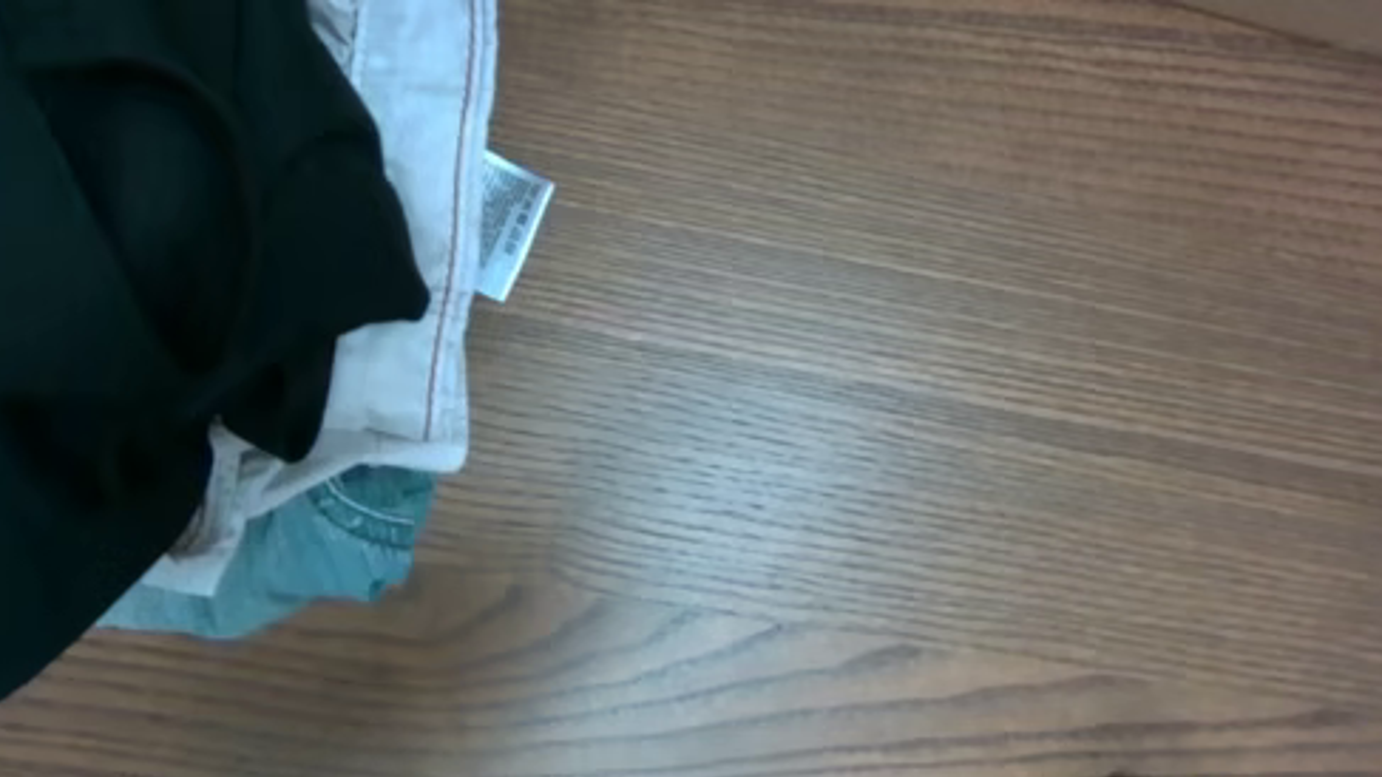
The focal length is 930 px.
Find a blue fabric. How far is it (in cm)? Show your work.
Pixel: (330, 551)
Opposite edges: (179, 631), (432, 497)
Span in the image = sqrt((432 - 179)^2 + (631 - 497)^2) = 286 px
Actual span ≈ 8.6 cm
Depth = focal length * actual span / span in the image = 930 * 8.6 / 286 = 28.0 cm
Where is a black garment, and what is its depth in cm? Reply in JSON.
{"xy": [69, 231], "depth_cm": 16.2}
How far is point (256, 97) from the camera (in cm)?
19.2
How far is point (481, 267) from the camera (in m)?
0.260
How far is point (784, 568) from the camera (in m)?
0.332
